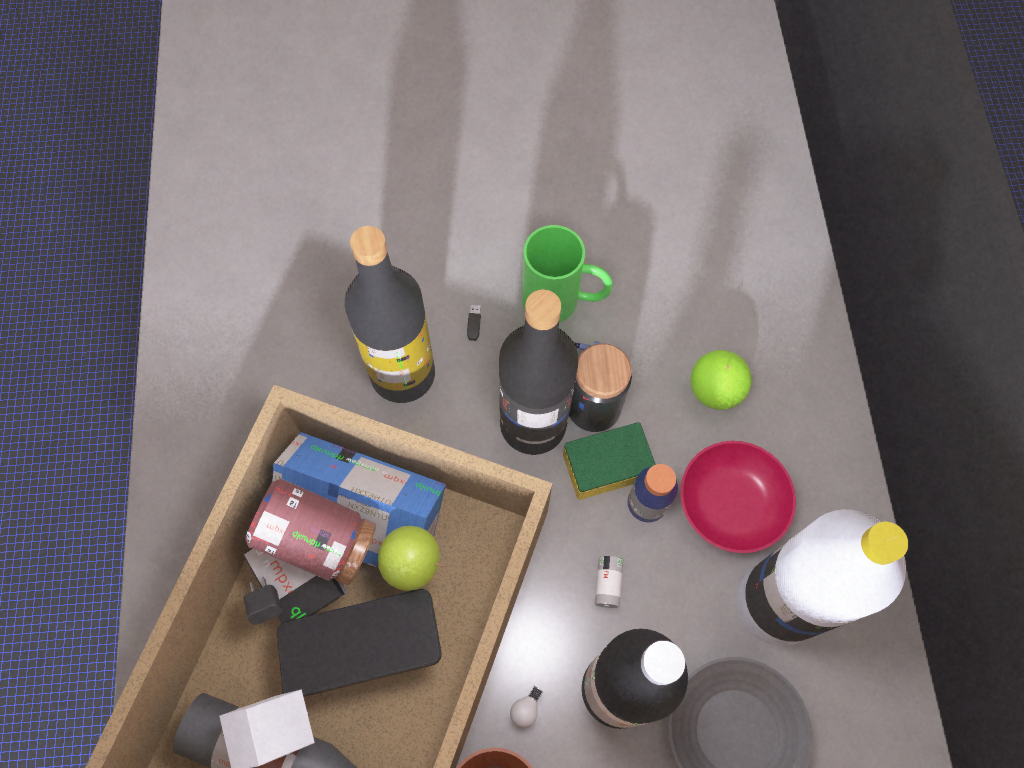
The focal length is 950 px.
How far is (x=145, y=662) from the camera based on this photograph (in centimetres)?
86.5

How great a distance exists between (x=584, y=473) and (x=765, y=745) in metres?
0.326

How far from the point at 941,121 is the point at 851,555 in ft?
1.918

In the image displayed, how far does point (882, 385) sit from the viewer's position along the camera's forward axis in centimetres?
128.0

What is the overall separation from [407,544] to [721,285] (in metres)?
0.509

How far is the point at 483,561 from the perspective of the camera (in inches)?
40.08

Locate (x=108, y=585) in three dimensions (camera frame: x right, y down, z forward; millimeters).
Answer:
(-717, 358, 1687)

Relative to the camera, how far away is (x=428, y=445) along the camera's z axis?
94.3 cm

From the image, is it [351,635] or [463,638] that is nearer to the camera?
[351,635]

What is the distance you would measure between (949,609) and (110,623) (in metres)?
1.343

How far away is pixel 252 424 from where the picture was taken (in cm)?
107.6

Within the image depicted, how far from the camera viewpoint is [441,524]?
3.387 ft

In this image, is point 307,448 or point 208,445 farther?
point 208,445

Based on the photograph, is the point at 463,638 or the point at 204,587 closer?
the point at 204,587

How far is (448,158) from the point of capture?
1208 mm

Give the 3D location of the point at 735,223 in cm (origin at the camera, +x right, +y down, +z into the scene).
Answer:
(27.7, -19.9, 117.7)

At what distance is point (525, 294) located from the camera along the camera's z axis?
43.06 inches

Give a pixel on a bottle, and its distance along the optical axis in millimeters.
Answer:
[537,378], 876 millimeters
